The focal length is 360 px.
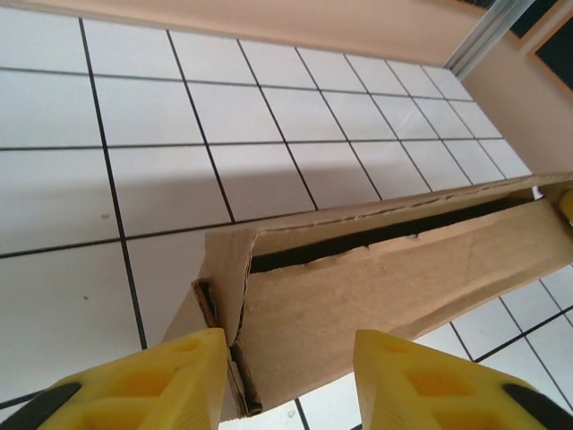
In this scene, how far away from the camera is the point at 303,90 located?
0.51 meters

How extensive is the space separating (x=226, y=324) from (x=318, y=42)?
597mm

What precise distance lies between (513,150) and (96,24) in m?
0.71

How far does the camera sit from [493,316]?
40.8cm

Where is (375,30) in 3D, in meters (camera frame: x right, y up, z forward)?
(0.167, 0.341, 0.645)

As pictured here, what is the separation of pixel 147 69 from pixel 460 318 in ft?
1.49

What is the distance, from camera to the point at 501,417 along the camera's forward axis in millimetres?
56

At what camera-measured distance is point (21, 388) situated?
21.8 cm

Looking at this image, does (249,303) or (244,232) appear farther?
(249,303)

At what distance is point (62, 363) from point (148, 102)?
0.27m

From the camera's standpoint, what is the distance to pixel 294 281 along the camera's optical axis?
0.15 metres

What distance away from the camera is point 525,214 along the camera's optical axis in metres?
0.25

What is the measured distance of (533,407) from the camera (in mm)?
58

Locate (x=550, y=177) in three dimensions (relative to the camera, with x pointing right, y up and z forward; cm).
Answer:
(18.4, 2.7, 24.3)

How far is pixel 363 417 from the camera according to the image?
8.5 centimetres

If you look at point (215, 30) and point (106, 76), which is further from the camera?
point (215, 30)

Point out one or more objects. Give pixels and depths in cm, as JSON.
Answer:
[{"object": "box", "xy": [385, 269], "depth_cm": 17.2}]

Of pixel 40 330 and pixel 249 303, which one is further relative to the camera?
pixel 40 330
